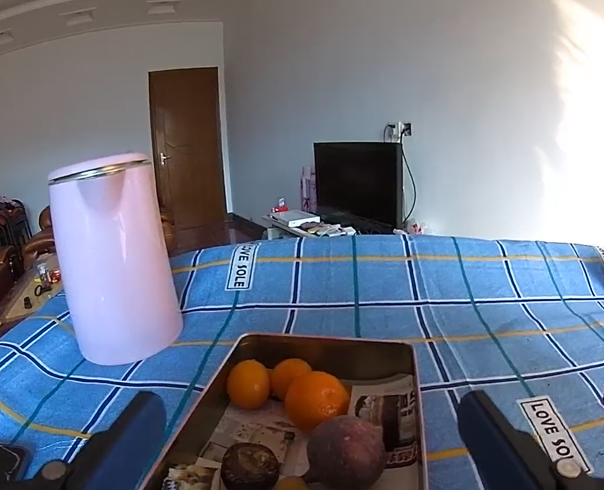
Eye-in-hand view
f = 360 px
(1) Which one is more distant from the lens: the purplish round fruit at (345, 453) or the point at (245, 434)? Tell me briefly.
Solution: Probably the point at (245, 434).
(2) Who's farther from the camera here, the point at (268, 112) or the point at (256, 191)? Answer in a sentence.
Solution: It would be the point at (256, 191).
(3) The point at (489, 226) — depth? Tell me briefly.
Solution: Estimated at 1.41 m.
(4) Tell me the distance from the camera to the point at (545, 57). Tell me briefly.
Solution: About 0.98 m.
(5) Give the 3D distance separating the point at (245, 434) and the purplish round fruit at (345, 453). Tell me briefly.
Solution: Around 0.10 m.
